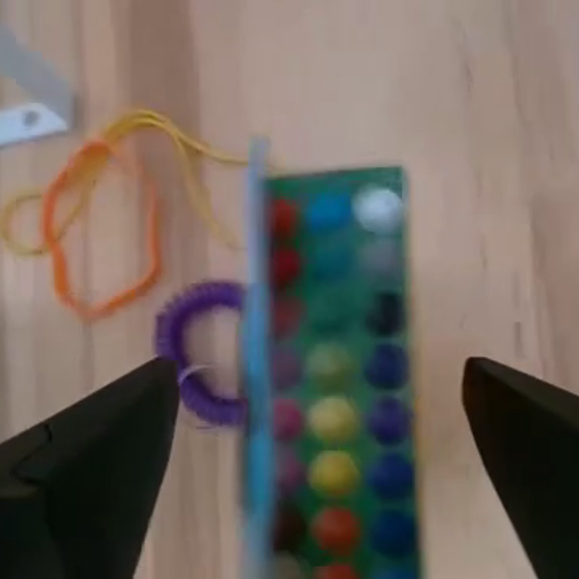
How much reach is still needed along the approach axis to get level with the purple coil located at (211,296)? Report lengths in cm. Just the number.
7.6

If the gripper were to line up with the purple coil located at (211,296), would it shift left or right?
left

